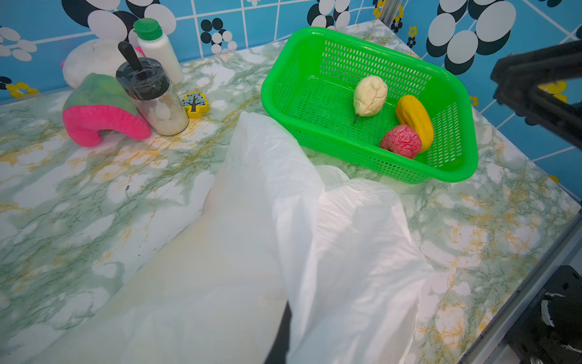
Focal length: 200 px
<question>Camera-to-red bumpy fruit @ (401, 141) range?</question>
<answer>~0.374 m.</answer>
<question>Which has the lower depth value, the yellow fruit @ (414, 121) or the green basket @ (271, 91)?</question>
<answer>The green basket.</answer>
<question>Guess the length of the green basket @ (271, 91).</question>
<answer>~0.371 m.</answer>
<question>In three-dimensional space, how far apart are the green basket @ (271, 91) and the cream pear @ (370, 96)?</question>
<answer>~0.214 m.</answer>
